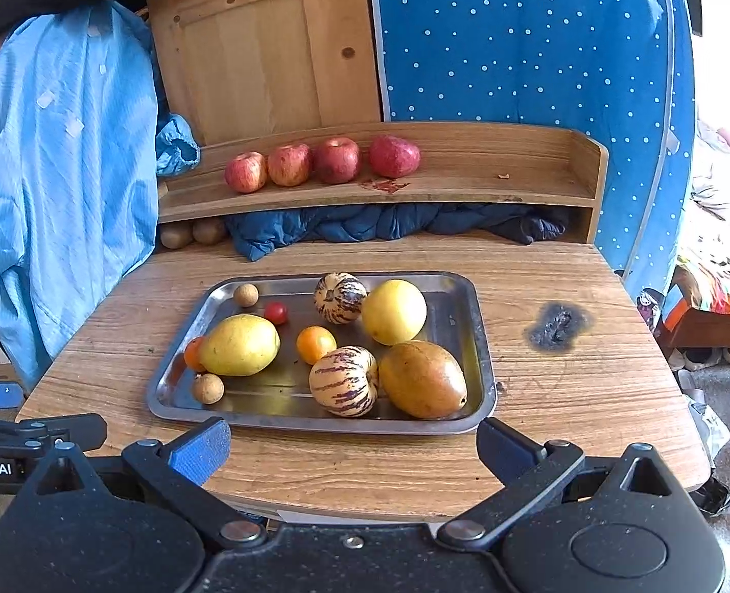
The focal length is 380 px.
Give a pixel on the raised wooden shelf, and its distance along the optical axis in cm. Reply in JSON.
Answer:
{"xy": [502, 181], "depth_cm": 47.7}

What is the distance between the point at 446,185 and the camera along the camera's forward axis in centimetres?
47.9

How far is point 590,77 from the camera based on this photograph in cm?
40.7

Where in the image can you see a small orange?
(316, 345)

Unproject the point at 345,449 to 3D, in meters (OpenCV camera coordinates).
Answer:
(-0.014, 0.112, 0.263)

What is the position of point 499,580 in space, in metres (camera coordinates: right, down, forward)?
(0.020, 0.040, 0.041)

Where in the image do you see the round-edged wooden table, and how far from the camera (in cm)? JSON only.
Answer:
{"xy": [579, 385], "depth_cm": 28.3}

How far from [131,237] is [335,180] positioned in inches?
13.04

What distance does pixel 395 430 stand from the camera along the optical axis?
10.15 inches

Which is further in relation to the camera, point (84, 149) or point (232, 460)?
point (84, 149)

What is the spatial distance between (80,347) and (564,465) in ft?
1.70

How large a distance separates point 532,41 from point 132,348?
643 mm

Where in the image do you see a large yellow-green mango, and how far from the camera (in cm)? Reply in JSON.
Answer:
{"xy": [239, 345], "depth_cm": 30.3}

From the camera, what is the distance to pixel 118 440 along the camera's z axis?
27.7 cm

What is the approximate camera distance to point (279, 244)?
1.706 feet

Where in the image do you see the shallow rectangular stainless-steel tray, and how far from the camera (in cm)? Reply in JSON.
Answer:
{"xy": [485, 365], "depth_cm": 29.9}

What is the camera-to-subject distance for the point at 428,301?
0.39 m

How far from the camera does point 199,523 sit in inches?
2.06

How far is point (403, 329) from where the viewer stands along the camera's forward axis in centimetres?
32.1

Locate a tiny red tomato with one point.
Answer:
(276, 312)

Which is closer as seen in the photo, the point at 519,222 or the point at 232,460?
the point at 232,460

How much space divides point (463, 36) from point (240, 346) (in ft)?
1.55

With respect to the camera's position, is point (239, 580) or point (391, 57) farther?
point (391, 57)
